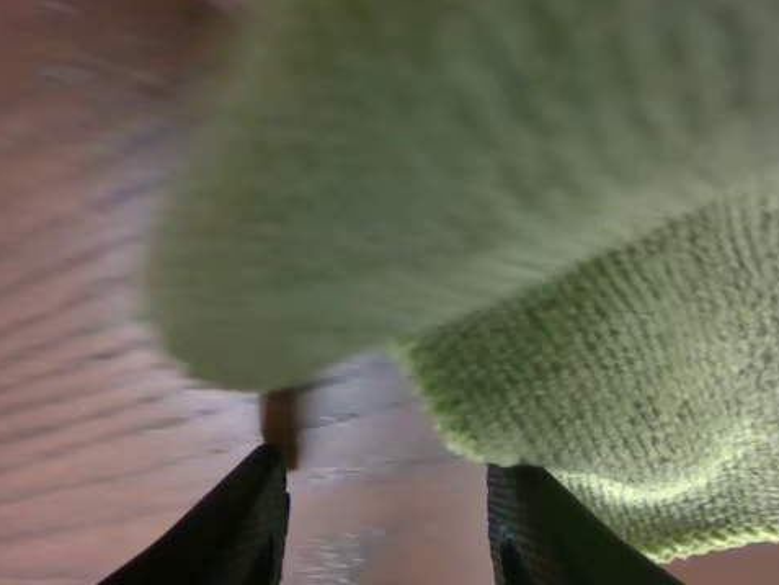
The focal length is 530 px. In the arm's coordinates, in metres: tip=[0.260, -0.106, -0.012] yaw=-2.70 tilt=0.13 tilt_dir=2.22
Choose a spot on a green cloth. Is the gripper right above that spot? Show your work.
Green cloth: at (557, 187)
Going straight down, the gripper lands at: (379, 473)
Error right in the image ≈ 0.023 m
Error up in the image ≈ 0.054 m
Image right, in the arm's axes = (cos(yaw), sin(yaw)) = (cos(-2.70), sin(-2.70)) = (-0.904, -0.427)
Image up, in the arm's axes = (-sin(yaw), cos(yaw)) = (0.427, -0.904)
Move = error right × image right + error up × image up = 0.023 × (-0.904, -0.427) + 0.054 × (0.427, -0.904) = (0.002, -0.059) m
Goal = tip + move = (0.260, -0.106) + (0.002, -0.059) = (0.262, -0.165) m
Distance to move = √(0.002² + (-0.059)²) = 0.059 m
Lined up (within 0.02 m)? 0.059 ≥ 0.02, so no
